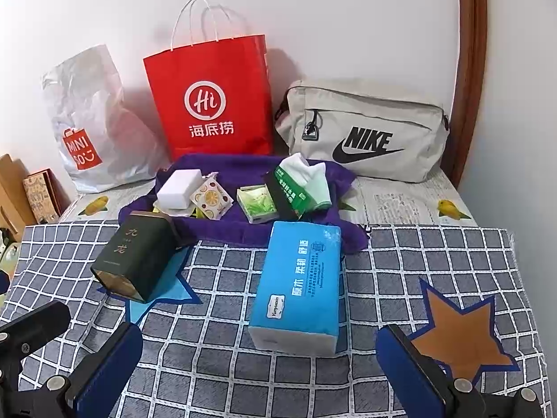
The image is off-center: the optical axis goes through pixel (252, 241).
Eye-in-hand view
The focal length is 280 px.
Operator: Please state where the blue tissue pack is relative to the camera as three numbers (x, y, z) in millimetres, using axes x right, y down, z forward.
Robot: (41, 41, 281)
